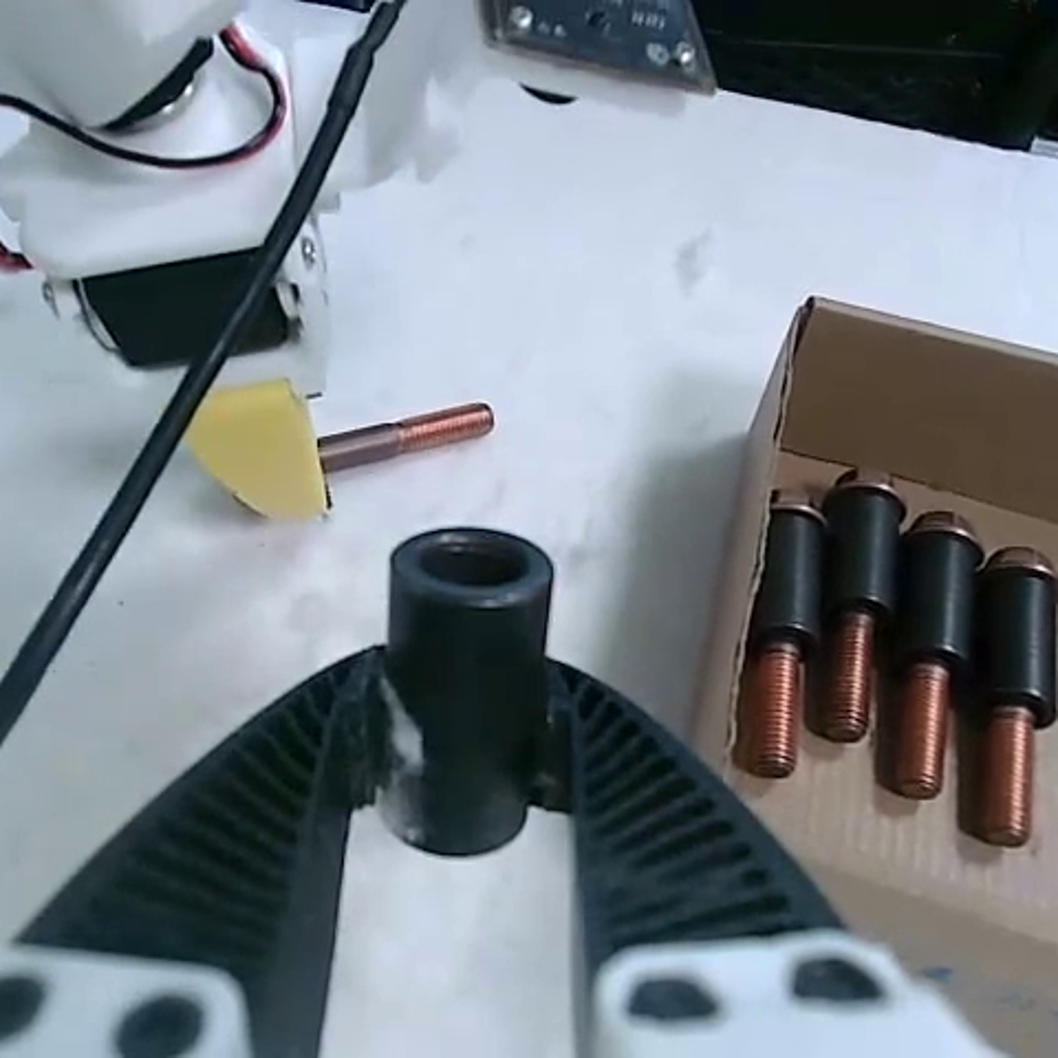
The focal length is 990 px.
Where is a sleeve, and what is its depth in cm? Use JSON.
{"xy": [466, 686], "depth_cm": 11.8}
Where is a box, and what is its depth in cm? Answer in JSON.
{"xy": [1003, 406], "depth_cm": 25.1}
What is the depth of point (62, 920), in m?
0.085
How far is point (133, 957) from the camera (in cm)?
8.0
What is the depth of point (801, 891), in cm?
8.9
